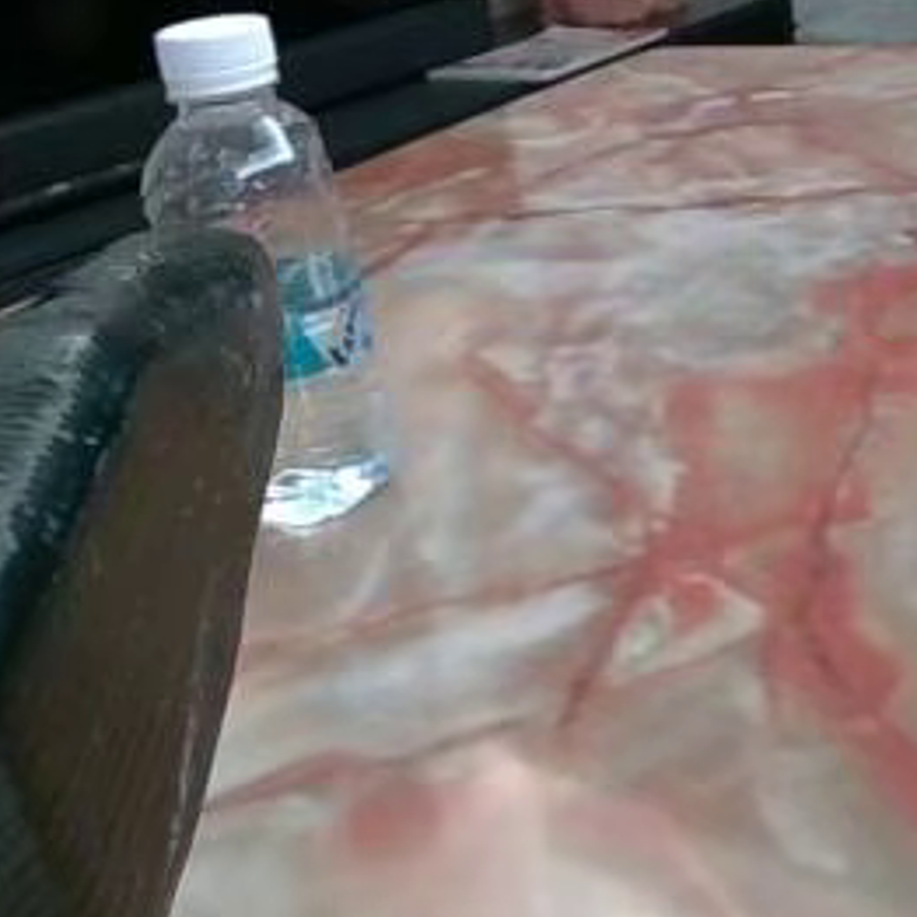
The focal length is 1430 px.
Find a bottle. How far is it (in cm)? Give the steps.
Pixel: (243, 166)
Opposite edges: (183, 27), (345, 512)
Span in pixels = sqrt((345 - 183)^2 + (512 - 27)^2) = 511 px
Real span ≈ 13.7 cm
Depth = focal length * real span / span in pixels = 1430 * 13.7 / 511 = 38.3 cm
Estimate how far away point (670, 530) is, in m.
0.373
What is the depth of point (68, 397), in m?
0.067
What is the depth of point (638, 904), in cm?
25.3
